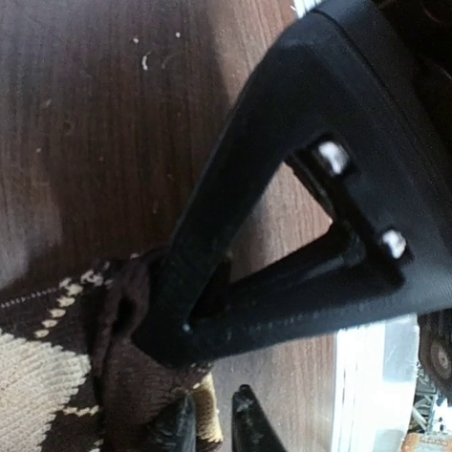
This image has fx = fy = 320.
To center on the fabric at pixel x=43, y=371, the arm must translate left.
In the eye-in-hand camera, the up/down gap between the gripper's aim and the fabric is 3 cm up.
